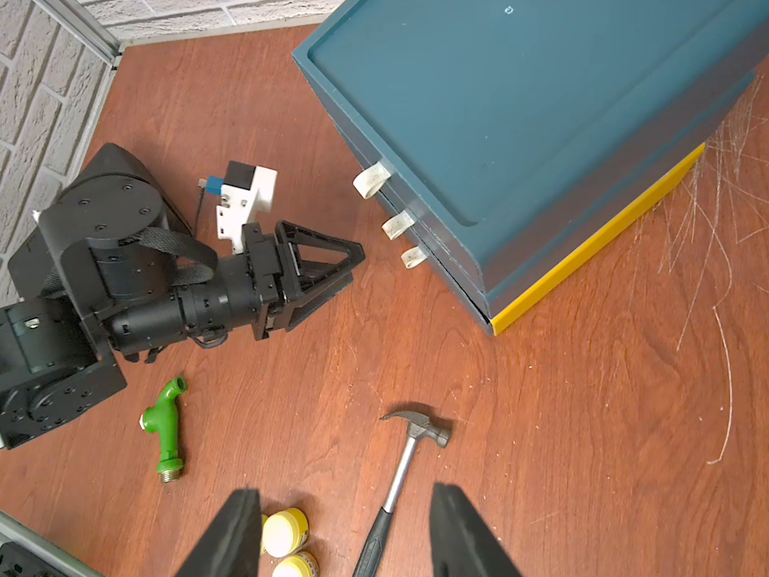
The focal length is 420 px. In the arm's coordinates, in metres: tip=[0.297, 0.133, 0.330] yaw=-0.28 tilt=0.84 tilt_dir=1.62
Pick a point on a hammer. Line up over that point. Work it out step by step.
Hammer: pixel (420, 427)
Where the gripper would land: (469, 447)
Offset right in the image ≈ -0.041 m
Offset up in the image ≈ 0.015 m
Image right, in the arm's axes = (cos(yaw), sin(yaw)) = (cos(-0.28), sin(-0.28)) = (0.961, -0.276)
Image up, in the arm's axes = (-sin(yaw), cos(yaw)) = (0.276, 0.961)
Move = offset right × image right + offset up × image up = -0.041 × (0.961, -0.276) + 0.015 × (0.276, 0.961) = (-0.035, 0.026) m
Goal = tip + move = (0.297, 0.133) + (-0.035, 0.026) = (0.262, 0.159) m
Distance to move = √((-0.035)² + 0.026²) = 0.044 m
Lined up before the move (within 0.02 m)? 0.044 ≥ 0.02, so no
